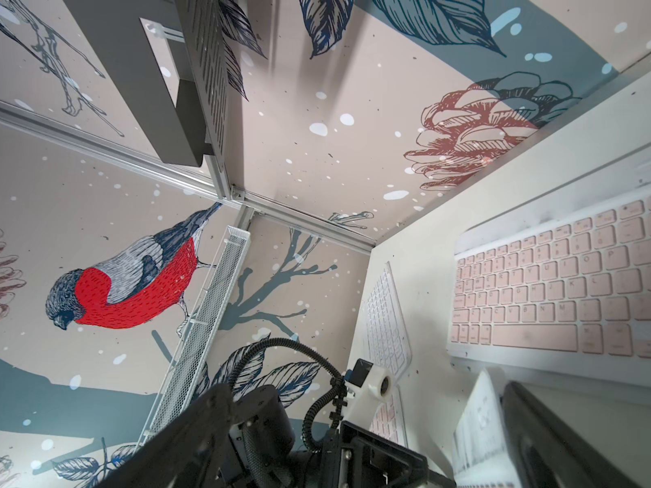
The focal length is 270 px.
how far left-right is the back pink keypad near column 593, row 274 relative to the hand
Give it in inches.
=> 6.7 inches right
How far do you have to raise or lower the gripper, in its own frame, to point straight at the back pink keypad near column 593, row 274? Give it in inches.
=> 1.0 inches down
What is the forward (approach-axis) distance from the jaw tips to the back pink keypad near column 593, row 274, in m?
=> About 0.113 metres
